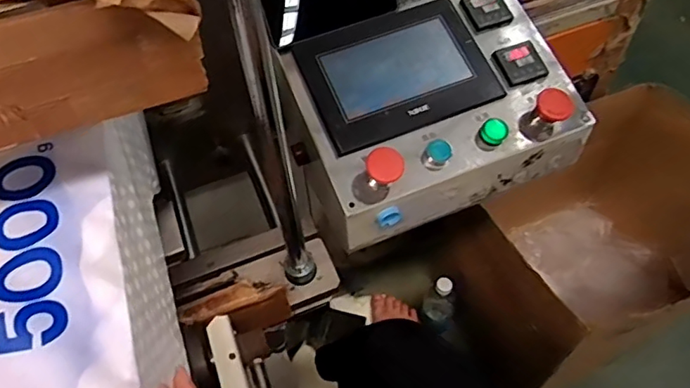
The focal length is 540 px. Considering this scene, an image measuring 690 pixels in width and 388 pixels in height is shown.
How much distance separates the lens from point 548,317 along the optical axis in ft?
2.954

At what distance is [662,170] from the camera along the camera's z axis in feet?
4.241

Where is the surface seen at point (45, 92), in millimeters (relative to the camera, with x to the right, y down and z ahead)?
(-150, -51, 263)

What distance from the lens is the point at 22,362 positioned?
11.41 inches

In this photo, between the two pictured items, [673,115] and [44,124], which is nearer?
[44,124]

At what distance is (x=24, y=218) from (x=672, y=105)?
1207 mm

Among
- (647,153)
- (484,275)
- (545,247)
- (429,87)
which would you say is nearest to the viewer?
(429,87)

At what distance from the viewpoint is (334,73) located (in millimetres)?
621

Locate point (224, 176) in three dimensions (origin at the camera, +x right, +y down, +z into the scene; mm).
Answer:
(-189, -28, 845)

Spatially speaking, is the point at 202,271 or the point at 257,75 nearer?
the point at 257,75

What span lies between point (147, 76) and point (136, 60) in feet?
0.041

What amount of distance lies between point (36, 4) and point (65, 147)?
0.154 meters

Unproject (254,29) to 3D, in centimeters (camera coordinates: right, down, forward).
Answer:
(-5.5, -10.0, 32.3)

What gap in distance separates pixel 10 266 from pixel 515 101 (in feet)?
1.732

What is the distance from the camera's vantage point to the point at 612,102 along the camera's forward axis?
121.1 cm

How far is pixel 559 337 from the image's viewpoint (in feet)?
2.966

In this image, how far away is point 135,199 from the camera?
0.392 metres

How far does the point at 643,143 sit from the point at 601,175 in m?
0.147

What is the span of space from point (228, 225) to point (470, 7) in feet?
1.629

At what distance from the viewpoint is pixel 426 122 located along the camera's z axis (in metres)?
0.611

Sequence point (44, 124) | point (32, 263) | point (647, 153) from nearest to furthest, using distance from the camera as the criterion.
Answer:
point (44, 124) → point (32, 263) → point (647, 153)

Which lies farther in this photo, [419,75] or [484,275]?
[484,275]

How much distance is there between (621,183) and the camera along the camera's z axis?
1.381 meters
